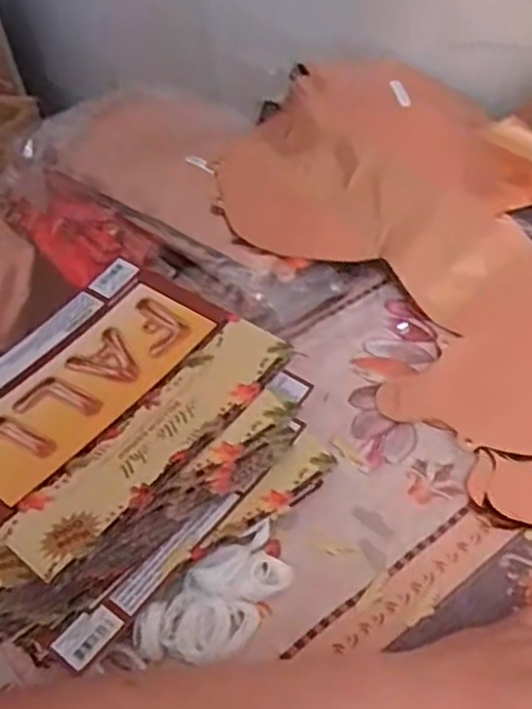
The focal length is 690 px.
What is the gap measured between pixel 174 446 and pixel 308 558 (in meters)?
0.10

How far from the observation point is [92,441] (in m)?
0.41

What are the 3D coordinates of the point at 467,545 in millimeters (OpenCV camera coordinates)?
(120, 113, 396)

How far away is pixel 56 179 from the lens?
1.944 feet

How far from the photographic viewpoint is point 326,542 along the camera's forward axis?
40.9cm

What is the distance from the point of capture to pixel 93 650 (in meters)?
0.35

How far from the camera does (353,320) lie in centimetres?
53.4

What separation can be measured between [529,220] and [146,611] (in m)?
0.42

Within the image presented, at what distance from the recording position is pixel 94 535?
362 mm

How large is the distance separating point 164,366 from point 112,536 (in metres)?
0.12

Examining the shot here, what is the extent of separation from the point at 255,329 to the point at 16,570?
199 mm

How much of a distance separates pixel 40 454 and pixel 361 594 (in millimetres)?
202

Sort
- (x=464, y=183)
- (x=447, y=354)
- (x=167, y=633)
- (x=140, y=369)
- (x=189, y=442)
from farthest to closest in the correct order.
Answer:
(x=464, y=183), (x=447, y=354), (x=140, y=369), (x=189, y=442), (x=167, y=633)

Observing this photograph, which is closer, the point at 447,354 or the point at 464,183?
the point at 447,354

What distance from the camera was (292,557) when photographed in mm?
401

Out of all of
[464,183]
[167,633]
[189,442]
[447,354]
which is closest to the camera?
[167,633]

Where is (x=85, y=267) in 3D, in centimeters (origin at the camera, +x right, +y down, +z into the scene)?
(-14.1, -6.7, 55.0)

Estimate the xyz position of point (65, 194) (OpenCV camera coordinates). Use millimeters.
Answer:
(-163, -129, 579)

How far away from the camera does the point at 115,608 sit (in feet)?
1.21

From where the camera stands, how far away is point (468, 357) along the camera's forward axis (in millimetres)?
488

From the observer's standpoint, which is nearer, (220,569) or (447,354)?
(220,569)

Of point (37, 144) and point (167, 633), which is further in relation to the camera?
point (37, 144)

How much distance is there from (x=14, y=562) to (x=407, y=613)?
21.5 cm
